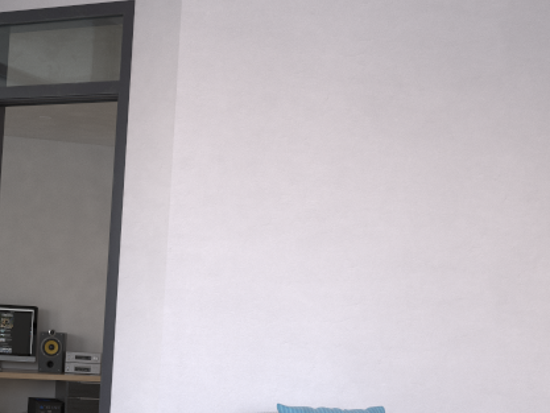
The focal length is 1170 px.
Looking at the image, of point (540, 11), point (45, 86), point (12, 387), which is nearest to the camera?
point (45, 86)

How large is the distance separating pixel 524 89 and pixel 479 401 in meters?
1.55

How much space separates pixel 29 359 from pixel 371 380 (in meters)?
4.74

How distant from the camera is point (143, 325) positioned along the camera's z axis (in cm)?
519

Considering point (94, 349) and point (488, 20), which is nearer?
point (488, 20)

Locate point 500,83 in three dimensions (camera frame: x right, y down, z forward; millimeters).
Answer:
(1098, -596, 5820)

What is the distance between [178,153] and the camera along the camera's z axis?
5.23m

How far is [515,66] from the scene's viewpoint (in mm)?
5856

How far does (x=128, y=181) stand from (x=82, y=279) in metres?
4.74

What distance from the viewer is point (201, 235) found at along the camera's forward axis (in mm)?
5242

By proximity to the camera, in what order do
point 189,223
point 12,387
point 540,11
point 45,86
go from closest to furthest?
point 189,223 → point 45,86 → point 540,11 → point 12,387

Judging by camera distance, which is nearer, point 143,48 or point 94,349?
point 143,48

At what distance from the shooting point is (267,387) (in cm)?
529

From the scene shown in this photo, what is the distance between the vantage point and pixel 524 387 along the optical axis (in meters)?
5.74

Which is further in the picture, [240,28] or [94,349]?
[94,349]

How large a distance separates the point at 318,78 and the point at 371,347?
1.28 meters

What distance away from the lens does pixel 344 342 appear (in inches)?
214

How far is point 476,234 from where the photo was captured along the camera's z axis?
225 inches

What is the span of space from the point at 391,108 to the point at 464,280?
897 mm

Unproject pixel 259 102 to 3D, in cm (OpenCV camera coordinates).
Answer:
(-7, -48, 538)

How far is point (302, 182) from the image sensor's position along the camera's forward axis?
214 inches

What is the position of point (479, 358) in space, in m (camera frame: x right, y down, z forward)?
(0.98, 0.73, 5.67)

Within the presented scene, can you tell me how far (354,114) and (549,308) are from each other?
4.53 ft
